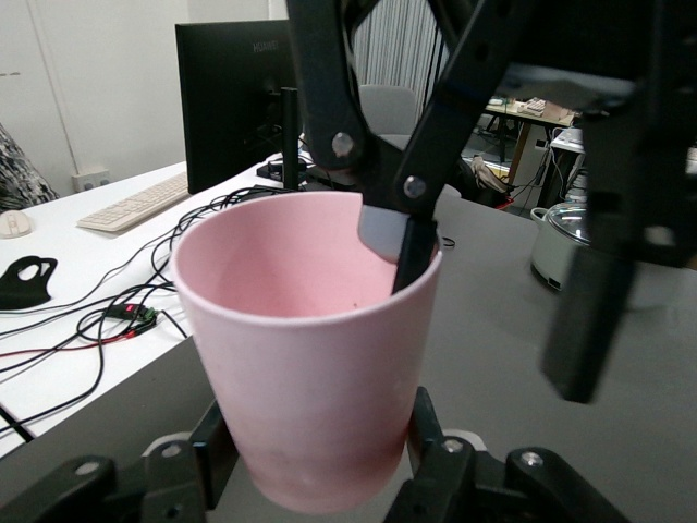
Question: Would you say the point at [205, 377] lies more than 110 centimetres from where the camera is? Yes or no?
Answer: No

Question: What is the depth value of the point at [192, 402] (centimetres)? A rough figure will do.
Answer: Approx. 62 centimetres

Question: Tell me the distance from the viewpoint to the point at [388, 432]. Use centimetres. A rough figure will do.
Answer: Approx. 11 centimetres

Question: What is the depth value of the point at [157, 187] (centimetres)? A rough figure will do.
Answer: Approx. 121 centimetres

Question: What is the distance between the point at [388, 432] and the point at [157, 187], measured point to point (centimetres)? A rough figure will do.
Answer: Approx. 127 centimetres

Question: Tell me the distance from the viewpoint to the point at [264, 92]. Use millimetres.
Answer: Approx. 981 millimetres

